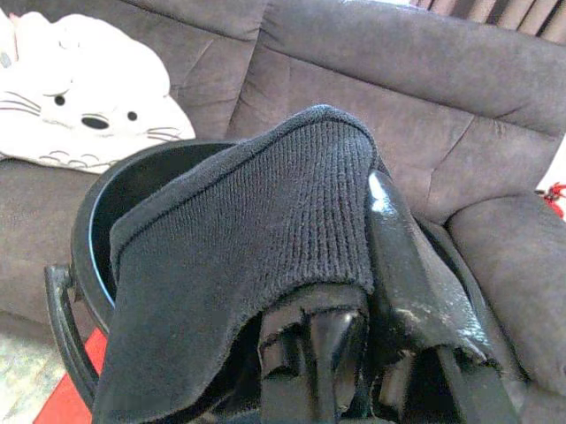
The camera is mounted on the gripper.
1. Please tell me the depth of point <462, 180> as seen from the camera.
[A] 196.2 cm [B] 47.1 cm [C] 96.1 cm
[C] 96.1 cm
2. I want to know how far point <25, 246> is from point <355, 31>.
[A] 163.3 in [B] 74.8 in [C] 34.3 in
[C] 34.3 in
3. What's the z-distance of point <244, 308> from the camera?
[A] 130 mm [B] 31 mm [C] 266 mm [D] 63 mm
[D] 63 mm
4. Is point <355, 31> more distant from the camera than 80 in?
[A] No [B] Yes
[A] No
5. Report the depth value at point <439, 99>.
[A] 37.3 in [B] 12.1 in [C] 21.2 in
[A] 37.3 in
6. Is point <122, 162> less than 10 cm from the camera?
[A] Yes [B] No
[B] No
